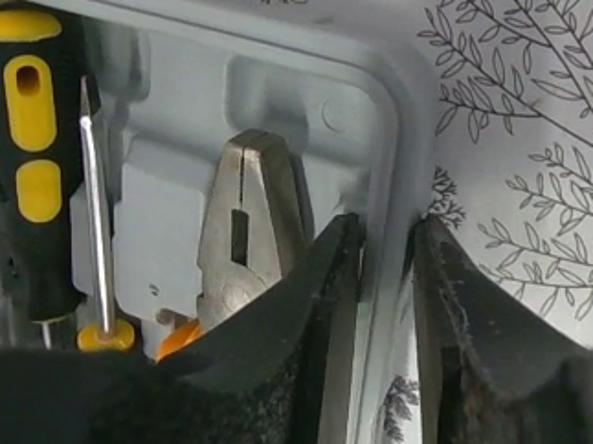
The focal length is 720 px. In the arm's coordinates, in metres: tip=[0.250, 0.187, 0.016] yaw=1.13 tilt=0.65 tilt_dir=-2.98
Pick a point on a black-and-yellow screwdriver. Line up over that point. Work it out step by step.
Black-and-yellow screwdriver: at (26, 55)
Spot straight below the gripper: (386, 232)
Gap right in the picture ~ -0.083 m
Gap up in the picture ~ 0.033 m
Picture right, in the arm's axes = (cos(yaw), sin(yaw)) = (cos(1.13), sin(1.13)) = (0.427, 0.904)
Picture up, in the arm's axes = (-sin(yaw), cos(yaw)) = (-0.904, 0.427)
Move = gap right * picture right + gap up * picture up = -0.083 * (0.427, 0.904) + 0.033 * (-0.904, 0.427) = (-0.065, -0.061) m
Target = tip + move = (0.250, 0.187) + (-0.065, -0.061) = (0.185, 0.126) m
Length of the move = sqrt((-0.065)**2 + (-0.061)**2) = 0.089 m
Lined up before the move (within 0.02 m)? 0.089 >= 0.02, so no
